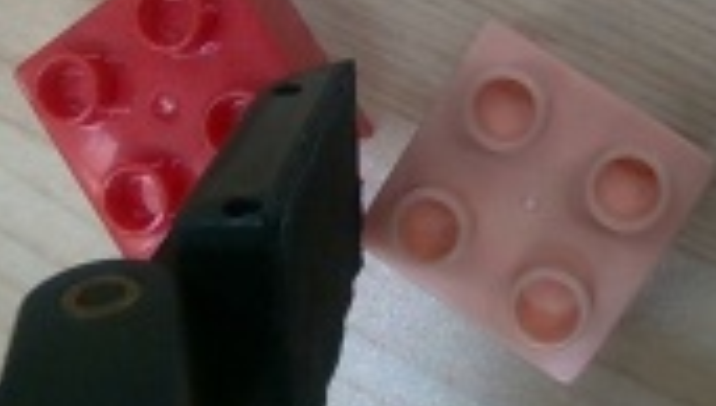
Question: Which of the spot at pixel (90,39) and the spot at pixel (102,236) is at the greater distance from the camera?
Answer: The spot at pixel (102,236)

Question: From this vantage point, how far off is the red brick located at (152,98), in meters?
Answer: 0.117 m

Question: What distance is the spot at pixel (462,115) from the camera at, in meters?
Answer: 0.104 m

Question: the spot at pixel (529,382) or the spot at pixel (504,127) nearer to camera
Answer: The spot at pixel (504,127)

Question: Say the depth of the spot at pixel (529,378). (Unit: meters)
Answer: 0.128 m

Question: Is the spot at pixel (663,374) more distant from the camera than 0.084 m? (yes/no)
Answer: Yes

